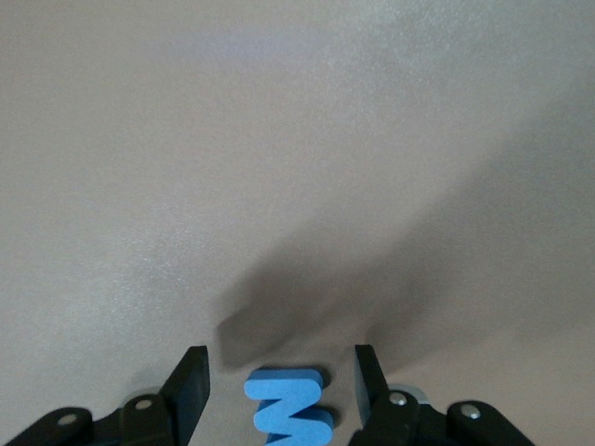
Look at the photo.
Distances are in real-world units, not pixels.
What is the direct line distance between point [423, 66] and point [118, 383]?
7.4 inches
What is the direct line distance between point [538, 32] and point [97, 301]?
8.2 inches
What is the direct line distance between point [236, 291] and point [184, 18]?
4.4 inches
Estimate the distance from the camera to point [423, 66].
5.6 inches
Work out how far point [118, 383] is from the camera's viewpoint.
6.9 inches
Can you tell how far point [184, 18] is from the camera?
5.8 inches
